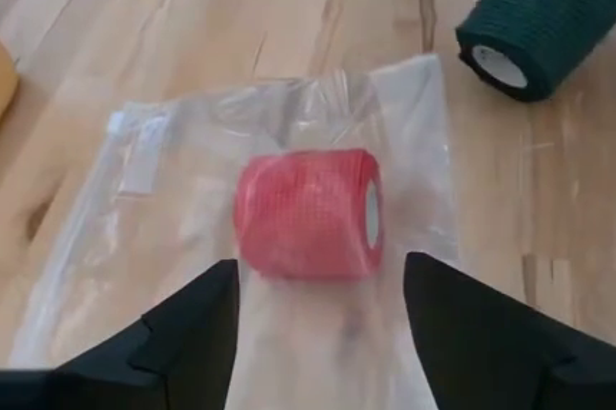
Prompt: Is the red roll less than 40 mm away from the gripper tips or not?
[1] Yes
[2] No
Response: [2]

